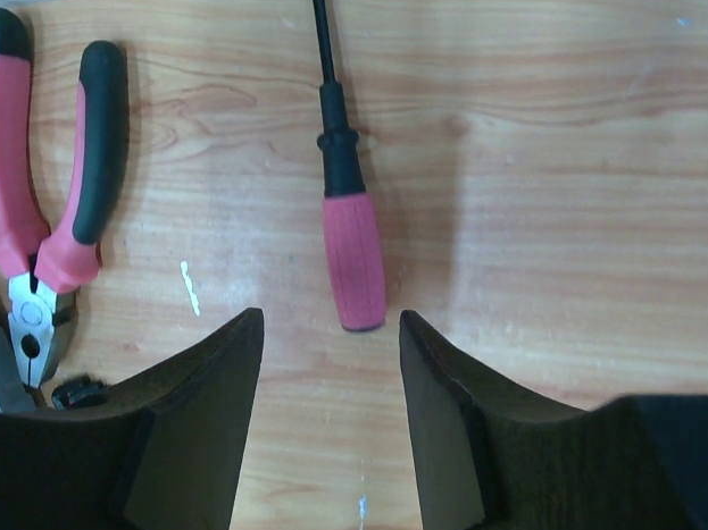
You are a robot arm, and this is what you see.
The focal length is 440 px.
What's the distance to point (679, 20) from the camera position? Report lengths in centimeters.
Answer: 15.4
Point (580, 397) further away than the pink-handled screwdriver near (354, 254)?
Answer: yes
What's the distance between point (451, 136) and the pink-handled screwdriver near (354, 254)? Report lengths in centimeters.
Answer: 6.0
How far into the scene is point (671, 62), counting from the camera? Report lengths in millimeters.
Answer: 158
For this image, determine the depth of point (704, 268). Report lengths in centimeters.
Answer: 17.7
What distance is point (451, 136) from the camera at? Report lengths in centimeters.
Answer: 17.3
